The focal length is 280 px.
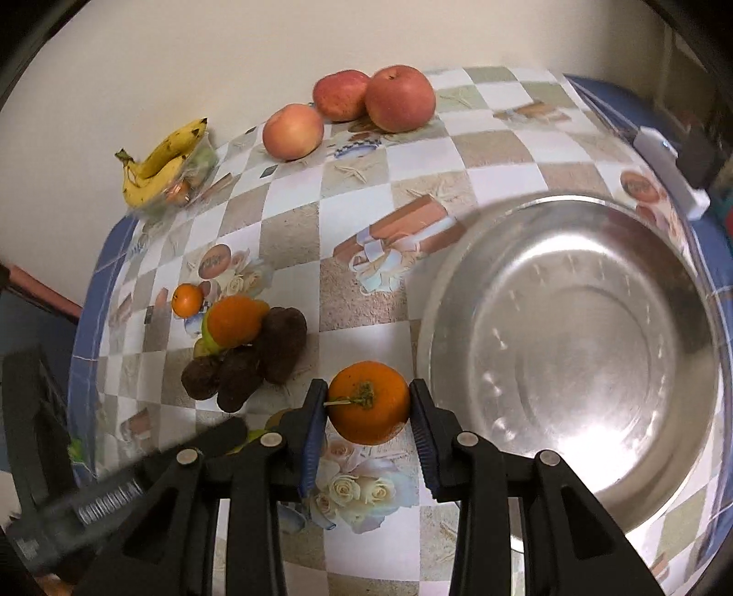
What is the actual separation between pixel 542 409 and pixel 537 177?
0.605 feet

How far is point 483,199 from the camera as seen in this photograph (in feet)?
0.64

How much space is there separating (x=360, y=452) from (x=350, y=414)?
0.08 m

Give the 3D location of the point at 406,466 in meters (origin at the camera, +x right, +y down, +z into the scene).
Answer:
(0.026, 0.095, 0.159)

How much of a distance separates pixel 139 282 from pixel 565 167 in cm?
56.1

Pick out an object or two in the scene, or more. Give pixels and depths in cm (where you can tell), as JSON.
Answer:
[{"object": "bowl", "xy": [687, 293]}, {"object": "orange", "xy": [369, 402], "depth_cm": 10.5}]

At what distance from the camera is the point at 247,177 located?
0.32 metres

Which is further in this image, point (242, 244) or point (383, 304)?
point (242, 244)

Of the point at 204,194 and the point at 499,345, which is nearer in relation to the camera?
the point at 499,345

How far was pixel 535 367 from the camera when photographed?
0.15 meters

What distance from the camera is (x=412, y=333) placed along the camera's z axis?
188 mm

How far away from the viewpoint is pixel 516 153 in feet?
0.65

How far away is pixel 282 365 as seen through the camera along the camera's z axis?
0.19 metres

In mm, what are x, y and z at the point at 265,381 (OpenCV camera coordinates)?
(-80, 53, 210)

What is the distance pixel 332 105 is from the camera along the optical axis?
0.27 meters

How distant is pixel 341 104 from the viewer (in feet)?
0.88

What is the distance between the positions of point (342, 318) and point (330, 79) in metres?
0.30

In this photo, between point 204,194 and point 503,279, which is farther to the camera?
point 204,194
